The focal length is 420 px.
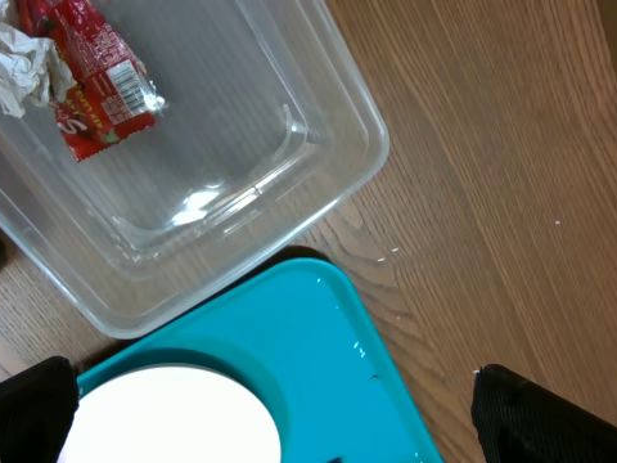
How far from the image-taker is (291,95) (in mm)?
307

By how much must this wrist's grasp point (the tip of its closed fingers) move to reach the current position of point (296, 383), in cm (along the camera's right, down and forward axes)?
(-0.3, 10.1, 27.4)

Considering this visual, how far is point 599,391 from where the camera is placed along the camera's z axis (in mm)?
476

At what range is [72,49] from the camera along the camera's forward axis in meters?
0.239

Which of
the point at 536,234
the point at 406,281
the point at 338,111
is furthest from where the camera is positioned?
the point at 536,234

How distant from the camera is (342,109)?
31.9 cm

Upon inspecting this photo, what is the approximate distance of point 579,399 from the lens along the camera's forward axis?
47.1cm

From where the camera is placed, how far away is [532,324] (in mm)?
427

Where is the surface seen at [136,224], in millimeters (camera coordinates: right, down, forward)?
(-126, -5, 298)

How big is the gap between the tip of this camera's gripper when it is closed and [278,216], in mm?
236

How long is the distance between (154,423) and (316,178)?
0.239m

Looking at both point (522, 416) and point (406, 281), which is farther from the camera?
point (406, 281)

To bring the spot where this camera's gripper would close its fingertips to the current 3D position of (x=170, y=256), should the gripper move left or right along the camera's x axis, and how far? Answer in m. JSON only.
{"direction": "left", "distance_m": 0.097}

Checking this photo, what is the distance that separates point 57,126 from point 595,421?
0.307 m

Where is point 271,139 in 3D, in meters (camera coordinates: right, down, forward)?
(-0.028, -0.068, 0.310)

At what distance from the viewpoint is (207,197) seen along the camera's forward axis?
0.307m

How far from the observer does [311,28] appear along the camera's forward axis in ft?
0.985

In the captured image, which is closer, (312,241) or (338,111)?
(338,111)

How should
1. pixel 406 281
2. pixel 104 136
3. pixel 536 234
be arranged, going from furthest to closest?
pixel 536 234
pixel 406 281
pixel 104 136

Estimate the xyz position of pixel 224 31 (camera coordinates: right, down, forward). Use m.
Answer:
(-0.059, -0.138, 0.284)

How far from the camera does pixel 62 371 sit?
86 mm

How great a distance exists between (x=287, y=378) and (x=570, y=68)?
0.358m

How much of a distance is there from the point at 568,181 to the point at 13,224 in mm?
459

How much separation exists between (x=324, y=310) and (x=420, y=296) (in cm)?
9.1

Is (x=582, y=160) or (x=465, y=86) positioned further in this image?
(x=582, y=160)

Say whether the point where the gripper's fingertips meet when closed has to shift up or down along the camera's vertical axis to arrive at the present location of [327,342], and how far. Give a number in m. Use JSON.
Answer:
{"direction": "down", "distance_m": 0.063}

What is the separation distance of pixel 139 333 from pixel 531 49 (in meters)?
0.387
